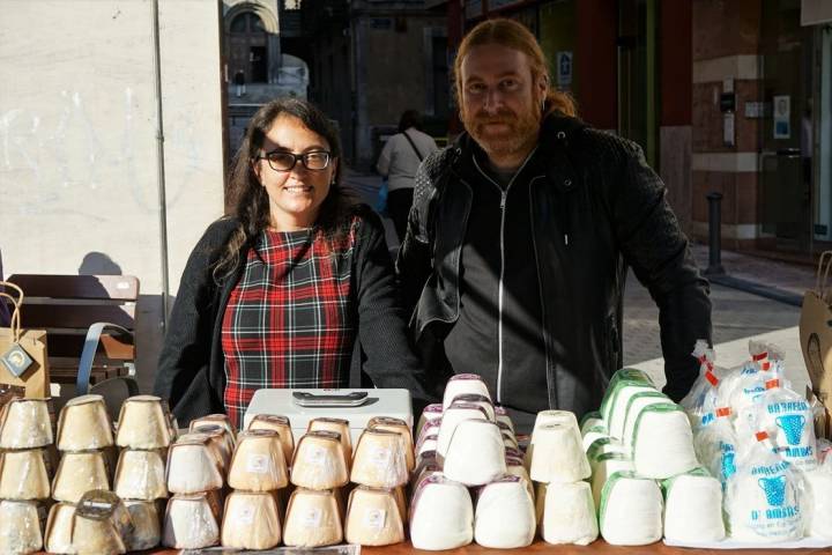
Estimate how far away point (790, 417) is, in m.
2.576
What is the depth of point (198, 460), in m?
2.469
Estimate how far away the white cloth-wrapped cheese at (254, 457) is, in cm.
246.3
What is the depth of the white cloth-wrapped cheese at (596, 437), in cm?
280.7
